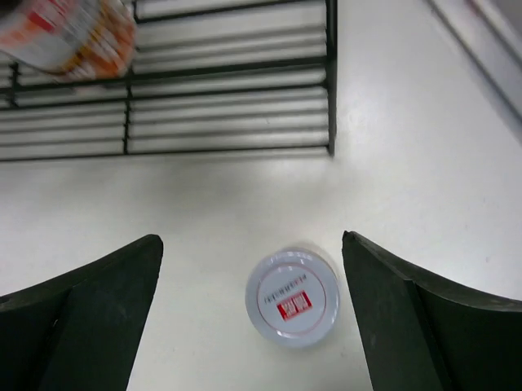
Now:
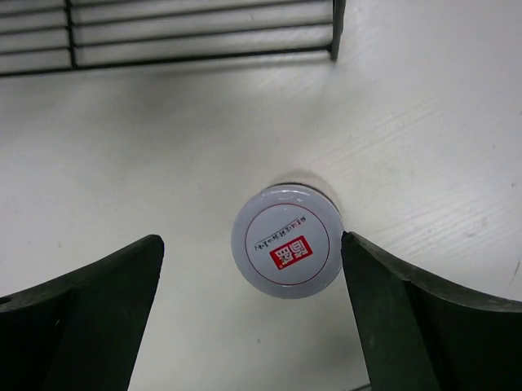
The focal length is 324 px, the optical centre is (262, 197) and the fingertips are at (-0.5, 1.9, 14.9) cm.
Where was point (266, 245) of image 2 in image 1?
[274, 298]
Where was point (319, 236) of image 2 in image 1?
[317, 293]
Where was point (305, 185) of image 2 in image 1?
[308, 251]
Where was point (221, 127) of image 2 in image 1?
[239, 204]
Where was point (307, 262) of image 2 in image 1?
[307, 315]
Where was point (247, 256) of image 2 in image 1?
[258, 307]
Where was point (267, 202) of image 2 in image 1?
[275, 262]
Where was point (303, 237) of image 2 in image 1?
[304, 292]
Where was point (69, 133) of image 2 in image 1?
[112, 204]
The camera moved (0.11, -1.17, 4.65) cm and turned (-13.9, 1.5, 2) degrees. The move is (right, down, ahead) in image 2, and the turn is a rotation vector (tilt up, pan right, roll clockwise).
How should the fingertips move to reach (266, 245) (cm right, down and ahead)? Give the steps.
Match in image 1: (274, 298)
Lens distortion: small
With the camera's turn undone = (274, 298) rotated by (13.9, -1.5, -2) degrees = (267, 216)
Shift in y = 216 - 245 = -29 px
Pixels from centre = 216 - 197 = 19 px
Depth = (focal length · move down - pixels from centre · move ahead) / shift = (324 · (-1.17) - 19 · 4.65) / (-29) = (-379.08 - 88.35) / (-29) = -467.43 / (-29) = 16.1 cm
Right of the camera = (x - centre x) · depth / focal length = (266 - 262) · 16.1 / 324 = 0.2 cm
Down from the camera = (y - centre y) · depth / focal length = (245 - 197) · 16.1 / 324 = 2.4 cm
From the fingertips = (right, down, depth) - fingertips = (0.2, 2.4, 16.1) - (-0.5, 1.9, 14.9) = (0.7, 0.5, 1.2) cm
Would closing now pinch that exact spot? maybe
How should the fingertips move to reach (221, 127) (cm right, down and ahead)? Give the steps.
Match in image 1: (239, 204)
Lens distortion: small
With the camera's turn undone = (239, 204) rotated by (13.9, -1.5, -2) degrees = (229, 125)
Shift in x = 229 - 221 = 8 px, too small to triangulate
Depth by eye ≈ 25.7 cm
Right of the camera = (x - centre x) · depth / focal length = (221 - 262) · 25.7 / 324 = -3.3 cm
Down from the camera = (y - centre y) · depth / focal length = (127 - 197) · 25.7 / 324 = -5.6 cm
From the fingertips = (right, down, depth) - fingertips = (-3.3, -5.6, 25.7) - (-0.5, 1.9, 14.9) = (-2.8, -7.5, 10.8) cm
Would closing now pinch that exact spot? no
